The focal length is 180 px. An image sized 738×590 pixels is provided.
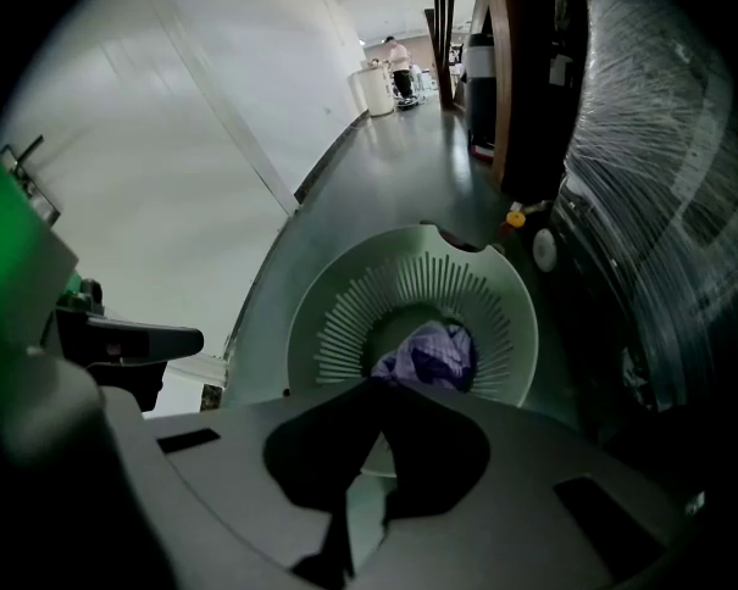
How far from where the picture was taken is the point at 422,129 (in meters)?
1.290

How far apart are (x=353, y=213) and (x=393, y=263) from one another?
624mm

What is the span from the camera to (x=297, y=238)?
929mm

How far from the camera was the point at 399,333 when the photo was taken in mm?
494

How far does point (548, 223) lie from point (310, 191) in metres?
1.346

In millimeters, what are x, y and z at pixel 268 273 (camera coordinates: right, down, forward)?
(-499, -103, 863)

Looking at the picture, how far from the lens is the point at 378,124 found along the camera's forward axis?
173.9cm

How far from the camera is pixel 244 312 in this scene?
0.795m

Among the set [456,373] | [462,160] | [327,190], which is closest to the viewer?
[456,373]

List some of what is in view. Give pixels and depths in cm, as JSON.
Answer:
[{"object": "basket", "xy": [342, 321], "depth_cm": 38.7}, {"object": "purple clothes", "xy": [432, 355], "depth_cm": 37.1}]

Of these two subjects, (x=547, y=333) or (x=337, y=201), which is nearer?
(x=547, y=333)

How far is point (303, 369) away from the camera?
10.64 inches

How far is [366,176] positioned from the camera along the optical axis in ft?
3.445

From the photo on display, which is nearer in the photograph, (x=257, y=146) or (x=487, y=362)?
(x=487, y=362)

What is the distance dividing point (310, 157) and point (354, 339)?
145.5 cm

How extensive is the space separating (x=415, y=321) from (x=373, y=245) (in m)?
0.265

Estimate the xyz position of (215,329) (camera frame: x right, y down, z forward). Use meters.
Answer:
(-0.654, 0.150, 0.663)

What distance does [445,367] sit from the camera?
363 mm
